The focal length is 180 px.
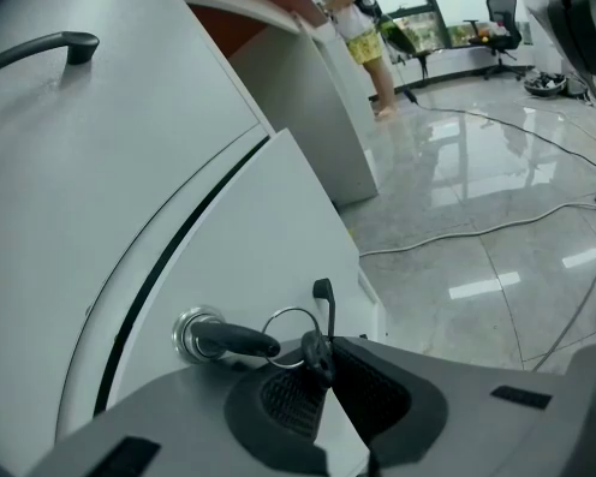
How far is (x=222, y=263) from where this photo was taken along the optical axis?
8.3cm

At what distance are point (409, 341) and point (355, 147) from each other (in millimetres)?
640

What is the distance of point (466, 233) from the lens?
0.391 meters

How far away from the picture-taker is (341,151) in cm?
63.0

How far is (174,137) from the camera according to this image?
0.251 ft

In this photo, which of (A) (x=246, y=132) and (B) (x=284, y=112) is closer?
(A) (x=246, y=132)

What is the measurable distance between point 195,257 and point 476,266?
554 millimetres

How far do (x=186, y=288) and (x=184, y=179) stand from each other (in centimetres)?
5.1

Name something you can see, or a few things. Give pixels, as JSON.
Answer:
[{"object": "key ring", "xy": [291, 331]}, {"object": "person", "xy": [350, 15]}, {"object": "lock", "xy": [194, 333]}, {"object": "office chair", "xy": [504, 15]}]

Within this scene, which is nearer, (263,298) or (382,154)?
(263,298)

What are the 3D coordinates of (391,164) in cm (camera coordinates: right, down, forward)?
(47.5, -40.0, 83.6)

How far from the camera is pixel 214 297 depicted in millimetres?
90

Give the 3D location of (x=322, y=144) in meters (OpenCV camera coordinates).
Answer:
(0.082, -0.348, 0.628)

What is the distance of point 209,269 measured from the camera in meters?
0.082

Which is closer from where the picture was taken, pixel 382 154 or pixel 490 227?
pixel 490 227

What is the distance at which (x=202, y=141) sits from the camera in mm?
90

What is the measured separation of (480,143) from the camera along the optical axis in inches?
22.06

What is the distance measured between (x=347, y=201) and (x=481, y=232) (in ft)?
1.766
